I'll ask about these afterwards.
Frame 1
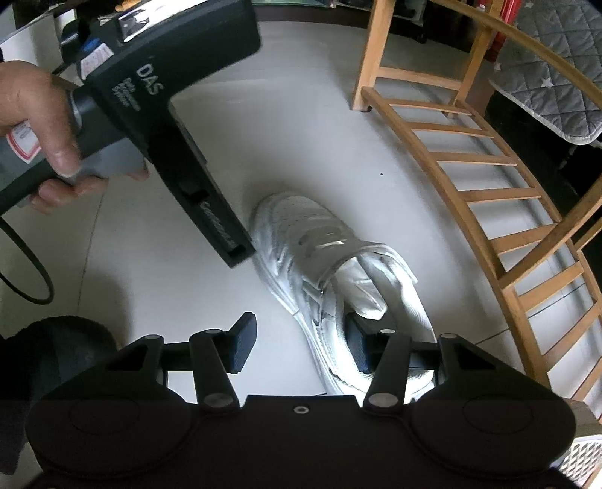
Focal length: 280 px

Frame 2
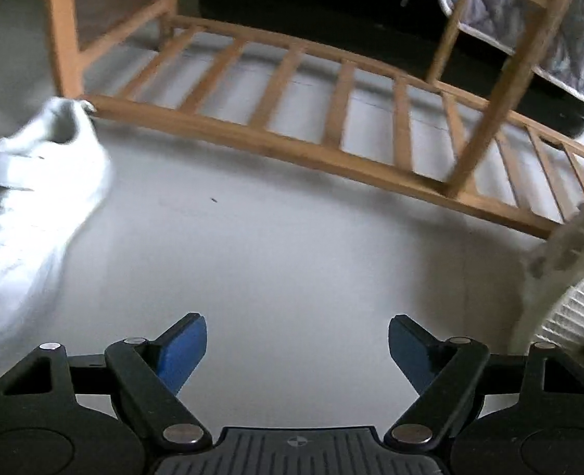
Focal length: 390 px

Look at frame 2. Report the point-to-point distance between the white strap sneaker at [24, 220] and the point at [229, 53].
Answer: 0.333 m.
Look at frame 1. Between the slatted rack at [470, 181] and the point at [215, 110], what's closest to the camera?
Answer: The slatted rack at [470, 181].
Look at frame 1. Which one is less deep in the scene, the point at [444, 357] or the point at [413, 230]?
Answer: The point at [444, 357].
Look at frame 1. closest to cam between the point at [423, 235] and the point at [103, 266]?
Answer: The point at [103, 266].
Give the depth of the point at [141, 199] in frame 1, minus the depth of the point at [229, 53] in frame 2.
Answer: -0.157 m.
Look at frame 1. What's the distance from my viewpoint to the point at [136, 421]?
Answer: 0.044 m.
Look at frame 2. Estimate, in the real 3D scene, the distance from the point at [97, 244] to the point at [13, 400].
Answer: 0.277 m.
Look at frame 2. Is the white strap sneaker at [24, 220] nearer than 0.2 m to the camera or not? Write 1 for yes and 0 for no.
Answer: 0
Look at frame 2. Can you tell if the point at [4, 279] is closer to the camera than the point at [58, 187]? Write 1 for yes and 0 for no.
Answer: 1
